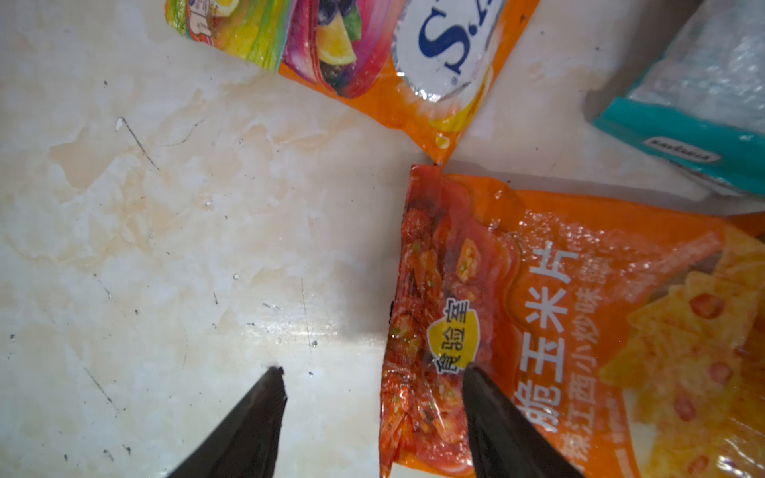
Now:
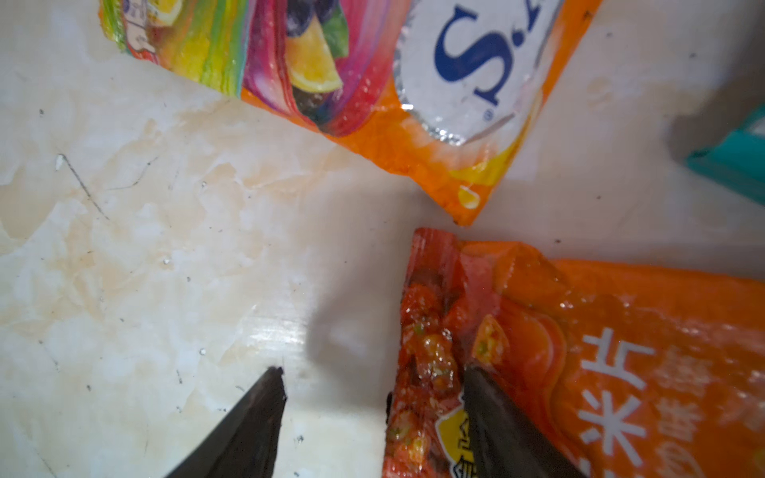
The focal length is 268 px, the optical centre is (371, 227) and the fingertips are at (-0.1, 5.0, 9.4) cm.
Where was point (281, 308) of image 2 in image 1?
[301, 238]
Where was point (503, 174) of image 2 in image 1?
[466, 125]
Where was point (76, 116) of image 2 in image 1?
[135, 87]
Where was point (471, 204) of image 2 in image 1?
[444, 145]
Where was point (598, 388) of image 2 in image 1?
[539, 285]
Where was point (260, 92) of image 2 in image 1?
[295, 65]
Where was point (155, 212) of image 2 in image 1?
[200, 164]
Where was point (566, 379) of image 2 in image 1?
[518, 280]
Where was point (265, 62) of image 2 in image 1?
[300, 43]
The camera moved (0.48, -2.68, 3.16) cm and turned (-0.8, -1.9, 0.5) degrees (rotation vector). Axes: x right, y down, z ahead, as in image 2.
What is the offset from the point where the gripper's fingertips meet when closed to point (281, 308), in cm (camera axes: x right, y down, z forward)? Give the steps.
Same point in image 1: (301, 238)
Lens distortion: small
Without the rotation = (301, 238) rotated by (0.8, 1.9, -0.5) degrees = (311, 235)
Parallax in y = 235 - 308 = -73 px
Pixels from centre = 235 - 227 = 8 px
Depth = (focal length * move down - pixels from centre * move ahead) / parallax = (268 * (-2.68) - 8 * 3.16) / (-73) = (-718.24 - 25.28) / (-73) = -743.52 / (-73) = 10.2 cm
Right of the camera: about -3.4 cm
Down from the camera: about 2.9 cm
From the fingertips = (right, down, depth) - fingertips = (-3.4, 2.9, 10.2) - (-0.1, 5.0, 9.4) = (-3.3, -2.1, 0.8) cm
Between the fingers? no
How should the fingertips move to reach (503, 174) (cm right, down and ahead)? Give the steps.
Same point in image 1: (466, 125)
Lens distortion: small, but non-square pixels can throw off triangulation
Depth by eye: about 7.5 cm
Right of the camera = (x - centre x) * depth / focal length = (503 - 371) * 7.5 / 268 = 3.7 cm
Down from the camera = (y - centre y) * depth / focal length = (174 - 227) * 7.5 / 268 = -1.5 cm
From the fingertips = (right, down, depth) - fingertips = (3.7, -1.5, 7.5) - (-0.1, 5.0, 9.4) = (3.8, -6.5, -1.9) cm
Between the fingers? no
